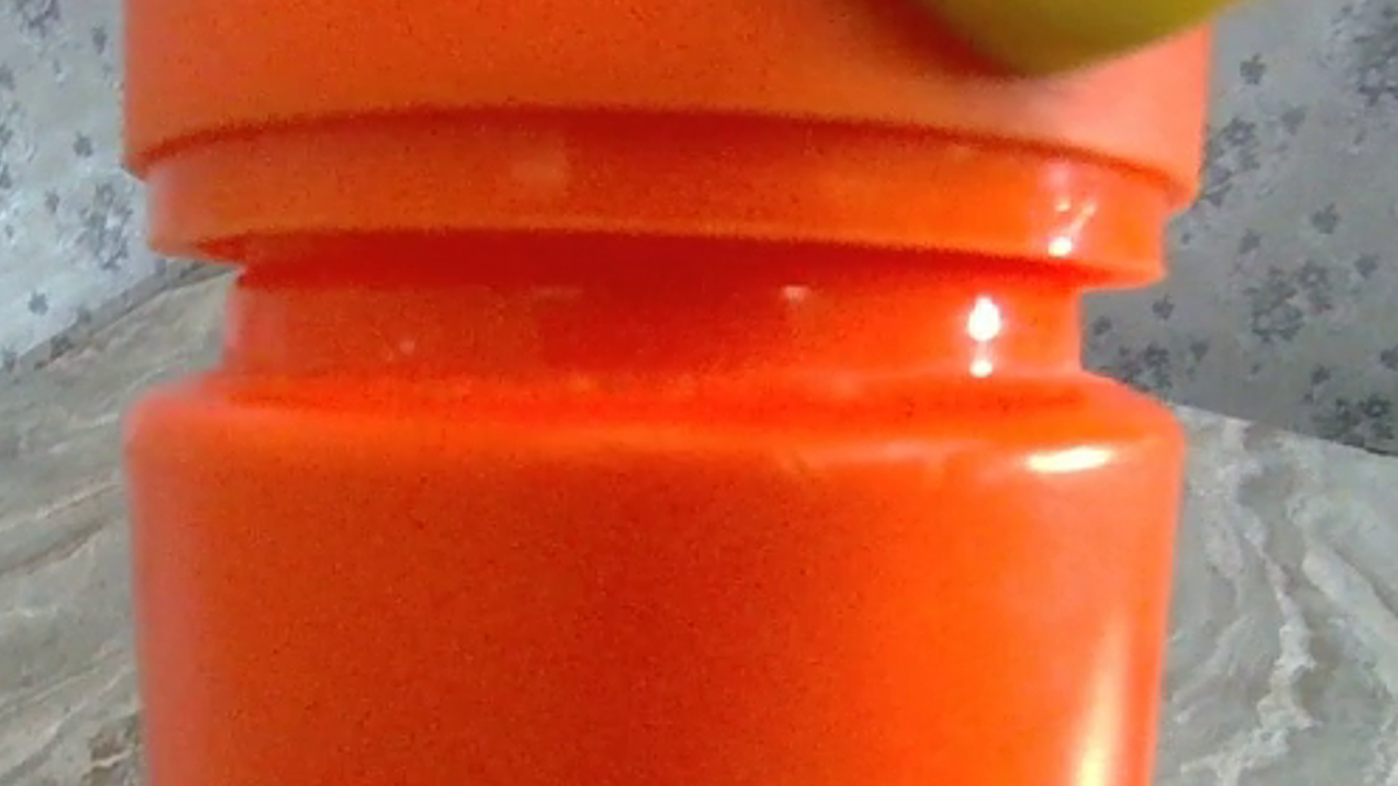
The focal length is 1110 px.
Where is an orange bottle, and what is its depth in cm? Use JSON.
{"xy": [655, 531], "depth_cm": 4.3}
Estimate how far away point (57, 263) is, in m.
0.588
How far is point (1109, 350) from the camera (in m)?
0.643
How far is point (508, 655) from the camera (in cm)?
4.5
